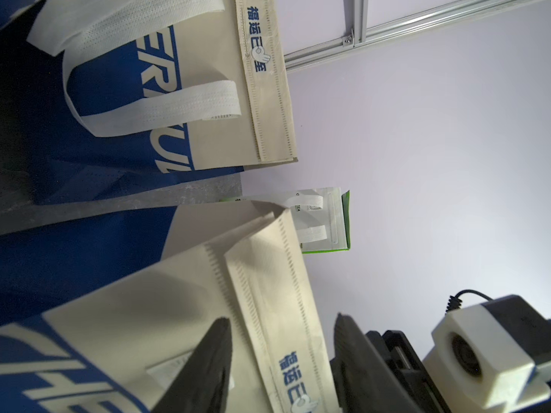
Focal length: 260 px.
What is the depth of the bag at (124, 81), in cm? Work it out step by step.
Actual size ≈ 22.6 cm
Edge pixels: (20, 99), (282, 56)
Size in pixels = √((282 - 20)² + (99 - 56)²) = 266 px
Depth = focal length × actual size / size in pixels = 260 × 22.6 / 266 = 22.1 cm
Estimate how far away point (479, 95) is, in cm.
64.8
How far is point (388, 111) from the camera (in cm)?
70.4
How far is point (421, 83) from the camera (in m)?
0.684
